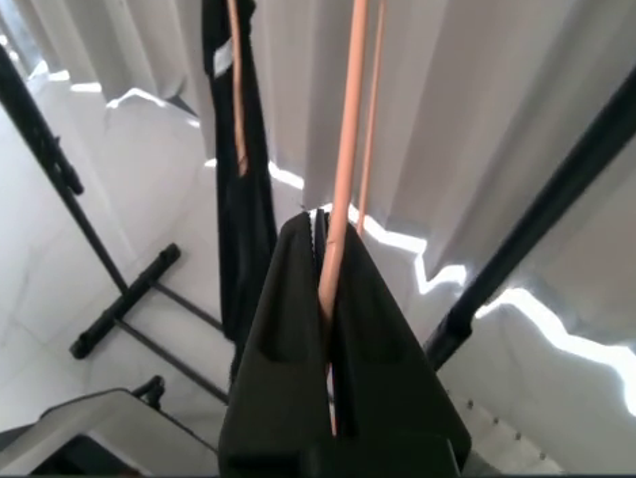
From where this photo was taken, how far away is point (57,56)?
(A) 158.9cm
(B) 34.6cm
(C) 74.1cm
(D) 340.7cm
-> (A) 158.9cm
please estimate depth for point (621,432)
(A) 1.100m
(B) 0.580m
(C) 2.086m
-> (A) 1.100m
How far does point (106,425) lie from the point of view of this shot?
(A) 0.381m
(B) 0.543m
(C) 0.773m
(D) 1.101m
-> (C) 0.773m
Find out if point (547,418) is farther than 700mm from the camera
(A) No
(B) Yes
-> (B) Yes
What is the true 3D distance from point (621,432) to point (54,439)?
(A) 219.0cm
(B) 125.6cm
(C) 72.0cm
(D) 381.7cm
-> (B) 125.6cm
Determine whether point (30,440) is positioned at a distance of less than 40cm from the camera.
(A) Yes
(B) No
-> (B) No
